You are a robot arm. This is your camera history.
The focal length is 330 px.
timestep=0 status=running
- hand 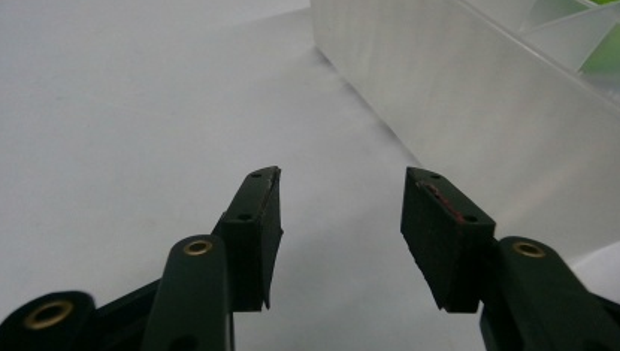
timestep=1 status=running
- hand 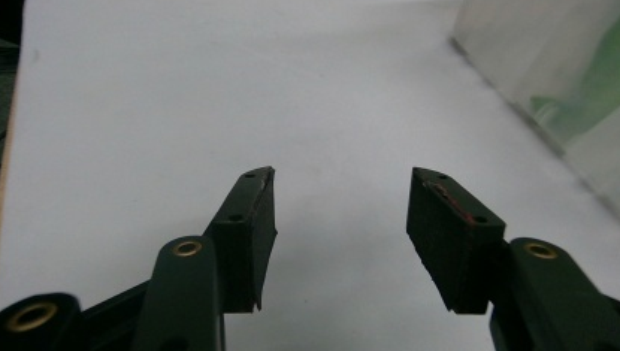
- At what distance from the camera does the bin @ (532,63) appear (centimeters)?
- ~19.4 cm
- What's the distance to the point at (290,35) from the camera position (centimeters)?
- ~24.2 cm
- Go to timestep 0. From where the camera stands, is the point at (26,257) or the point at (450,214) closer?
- The point at (450,214)
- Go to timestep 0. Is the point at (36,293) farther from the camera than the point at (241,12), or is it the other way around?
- The point at (241,12)
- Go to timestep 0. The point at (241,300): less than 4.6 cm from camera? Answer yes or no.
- No
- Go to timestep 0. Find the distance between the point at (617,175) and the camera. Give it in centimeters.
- ~9.3 cm
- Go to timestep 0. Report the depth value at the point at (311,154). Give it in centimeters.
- ~19.2 cm
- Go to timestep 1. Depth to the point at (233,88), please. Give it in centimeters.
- ~20.5 cm
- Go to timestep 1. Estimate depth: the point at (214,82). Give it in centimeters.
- ~20.7 cm
